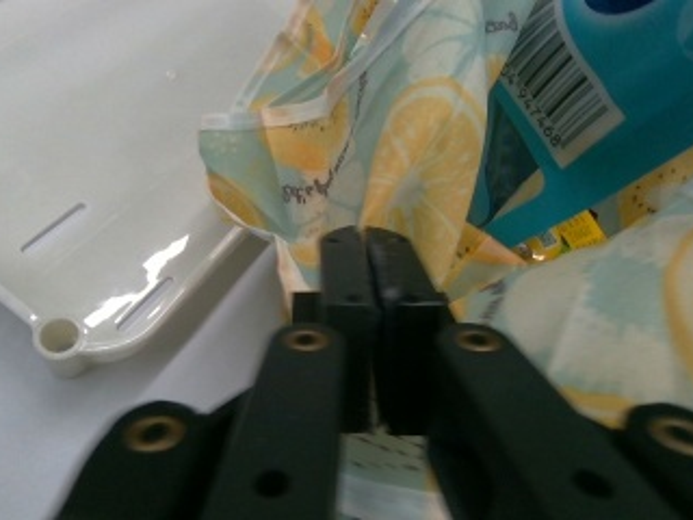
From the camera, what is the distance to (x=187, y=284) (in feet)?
0.737

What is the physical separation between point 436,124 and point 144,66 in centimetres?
23.0

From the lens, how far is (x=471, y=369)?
0.220 feet

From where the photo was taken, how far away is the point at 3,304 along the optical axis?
0.621 ft

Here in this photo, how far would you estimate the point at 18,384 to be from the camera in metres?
0.181

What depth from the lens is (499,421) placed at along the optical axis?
58mm

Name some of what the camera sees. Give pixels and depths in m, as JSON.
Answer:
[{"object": "cloth", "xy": [332, 185], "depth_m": 0.136}]

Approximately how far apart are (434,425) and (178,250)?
0.606 feet

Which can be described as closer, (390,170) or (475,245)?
(390,170)

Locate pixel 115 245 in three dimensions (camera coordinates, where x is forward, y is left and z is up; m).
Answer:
(0.219, 0.111, 0.007)

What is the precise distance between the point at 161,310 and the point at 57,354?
0.060 meters

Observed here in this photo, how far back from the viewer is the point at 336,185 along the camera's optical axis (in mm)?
135

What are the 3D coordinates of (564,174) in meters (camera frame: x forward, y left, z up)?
(0.139, -0.062, 0.025)

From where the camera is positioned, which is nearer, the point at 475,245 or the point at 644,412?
the point at 644,412

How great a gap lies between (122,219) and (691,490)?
0.232 m

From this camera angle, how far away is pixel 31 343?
0.618ft

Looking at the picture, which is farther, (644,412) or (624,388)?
(624,388)

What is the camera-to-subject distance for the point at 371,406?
0.085m
